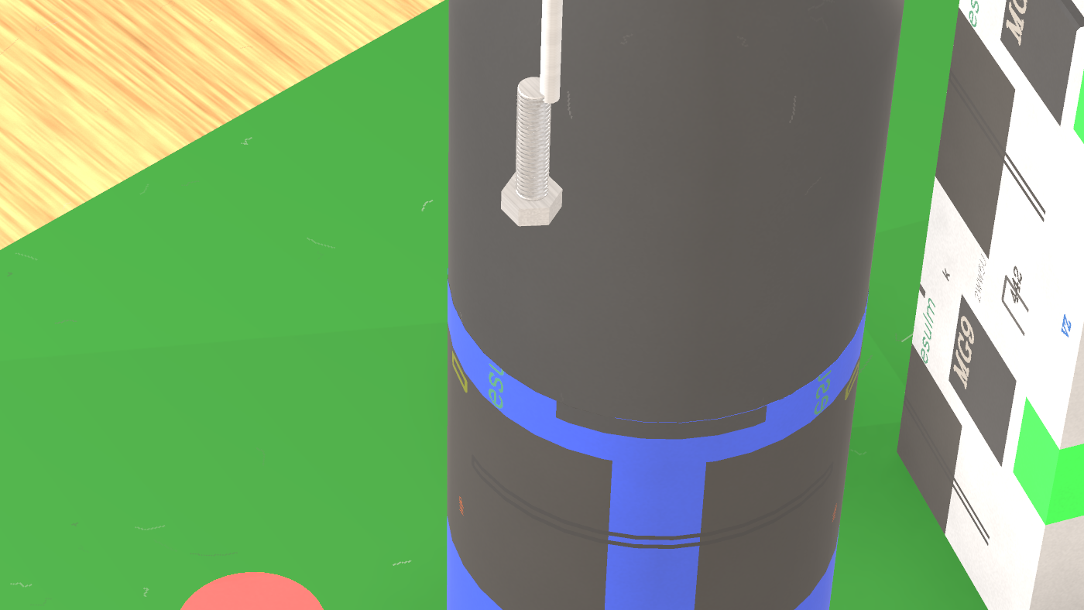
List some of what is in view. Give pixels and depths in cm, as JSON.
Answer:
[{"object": "bolt", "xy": [531, 176], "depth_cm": 39.0}]

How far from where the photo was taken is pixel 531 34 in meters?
0.621

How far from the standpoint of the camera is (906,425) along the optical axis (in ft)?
2.842

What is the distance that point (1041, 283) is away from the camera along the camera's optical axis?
76.3cm

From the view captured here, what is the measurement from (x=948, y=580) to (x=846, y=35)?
25.7cm

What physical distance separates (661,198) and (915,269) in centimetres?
31.2

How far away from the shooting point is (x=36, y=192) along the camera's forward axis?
223.8 cm

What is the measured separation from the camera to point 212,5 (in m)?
2.382

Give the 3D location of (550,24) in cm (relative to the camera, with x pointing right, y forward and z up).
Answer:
(0.1, 37.4, 3.1)

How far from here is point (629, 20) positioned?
611mm

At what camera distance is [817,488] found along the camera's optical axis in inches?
27.90

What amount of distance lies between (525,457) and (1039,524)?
0.161 m

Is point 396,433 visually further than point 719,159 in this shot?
Yes

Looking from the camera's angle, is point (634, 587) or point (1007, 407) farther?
point (1007, 407)

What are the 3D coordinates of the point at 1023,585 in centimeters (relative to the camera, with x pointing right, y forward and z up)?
(11.7, 81.3, -6.8)

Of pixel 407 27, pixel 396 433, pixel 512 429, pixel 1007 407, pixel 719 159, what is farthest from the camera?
pixel 407 27

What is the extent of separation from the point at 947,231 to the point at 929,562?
0.093m

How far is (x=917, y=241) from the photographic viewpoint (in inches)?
36.87
